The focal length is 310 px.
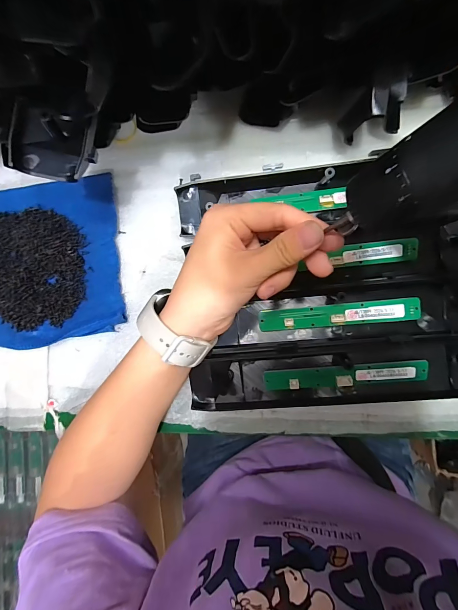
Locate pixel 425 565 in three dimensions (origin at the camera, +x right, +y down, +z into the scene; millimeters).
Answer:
(133, 176, 210)

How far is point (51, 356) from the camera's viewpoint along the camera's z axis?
0.323 meters

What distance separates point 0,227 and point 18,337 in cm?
11.7

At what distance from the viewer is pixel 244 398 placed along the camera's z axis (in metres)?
0.291

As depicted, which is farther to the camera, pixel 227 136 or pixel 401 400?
pixel 227 136

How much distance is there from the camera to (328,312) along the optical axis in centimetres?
27.9

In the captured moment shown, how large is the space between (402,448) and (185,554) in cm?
37.8

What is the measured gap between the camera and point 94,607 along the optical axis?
201 mm

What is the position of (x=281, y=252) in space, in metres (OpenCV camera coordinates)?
(0.032, -0.032, 0.193)

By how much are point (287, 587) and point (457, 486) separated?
3.324 feet

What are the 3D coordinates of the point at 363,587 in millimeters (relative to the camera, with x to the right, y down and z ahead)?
(87, 184, 202)

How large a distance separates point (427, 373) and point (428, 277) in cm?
8.4

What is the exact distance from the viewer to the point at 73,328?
0.316 metres

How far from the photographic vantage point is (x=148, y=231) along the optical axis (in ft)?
1.036

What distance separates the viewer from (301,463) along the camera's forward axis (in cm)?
39.6

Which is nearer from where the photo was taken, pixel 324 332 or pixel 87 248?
pixel 324 332

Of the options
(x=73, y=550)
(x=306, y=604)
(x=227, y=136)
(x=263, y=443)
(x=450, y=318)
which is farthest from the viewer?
(x=263, y=443)

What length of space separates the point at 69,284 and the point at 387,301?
0.307 metres

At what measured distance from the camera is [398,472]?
453 mm

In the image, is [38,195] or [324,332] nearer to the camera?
[324,332]

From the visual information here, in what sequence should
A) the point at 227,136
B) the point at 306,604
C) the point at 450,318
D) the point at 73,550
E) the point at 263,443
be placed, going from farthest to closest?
the point at 263,443
the point at 227,136
the point at 450,318
the point at 73,550
the point at 306,604

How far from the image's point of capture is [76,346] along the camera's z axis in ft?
1.054

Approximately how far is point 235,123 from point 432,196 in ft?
0.805
